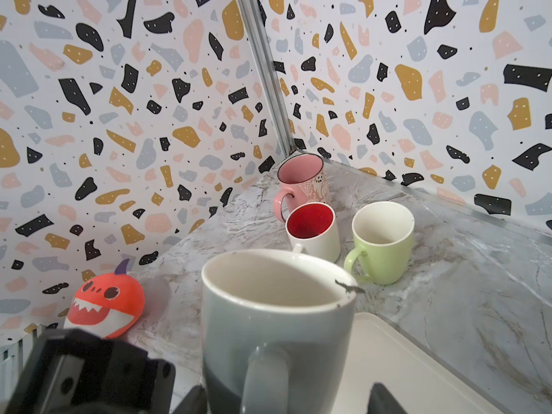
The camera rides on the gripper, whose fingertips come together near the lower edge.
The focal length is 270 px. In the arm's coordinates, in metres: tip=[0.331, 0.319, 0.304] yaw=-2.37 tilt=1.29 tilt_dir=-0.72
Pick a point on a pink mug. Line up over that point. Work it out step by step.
Pink mug: at (306, 187)
Where the gripper would land: (289, 399)
Error right in the picture ≈ -0.015 m (measured in the arm's xy plane; from this camera angle, the point appears right of the landing spot)
Error up in the picture ≈ 0.373 m
Picture right, in the arm's axes = (cos(yaw), sin(yaw)) = (cos(-2.37), sin(-2.37)) = (-0.717, -0.697)
Picture up, in the arm's axes = (-sin(yaw), cos(yaw)) = (0.697, -0.717)
Move = error right × picture right + error up × picture up = -0.015 × (-0.717, -0.697) + 0.373 × (0.697, -0.717) = (0.271, -0.257) m
Target = tip + move = (0.331, 0.319) + (0.271, -0.257) = (0.602, 0.062) m
Length of the move = √(0.271² + (-0.257)²) = 0.373 m
Already lined up (within 0.02 m)? 0.373 ≥ 0.02, so no
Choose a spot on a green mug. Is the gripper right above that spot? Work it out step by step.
Green mug: at (382, 225)
Where the gripper would land: (289, 399)
Error right in the picture ≈ 0.092 m
Error up in the picture ≈ 0.288 m
Picture right, in the arm's axes = (cos(yaw), sin(yaw)) = (cos(-2.37), sin(-2.37)) = (-0.717, -0.697)
Picture up, in the arm's axes = (-sin(yaw), cos(yaw)) = (0.697, -0.717)
Move = error right × picture right + error up × picture up = 0.092 × (-0.717, -0.697) + 0.288 × (0.697, -0.717) = (0.135, -0.271) m
Target = tip + move = (0.331, 0.319) + (0.135, -0.271) = (0.466, 0.048) m
Length of the move = √(0.135² + (-0.271)²) = 0.303 m
Lined up (within 0.02 m)? 0.303 ≥ 0.02, so no
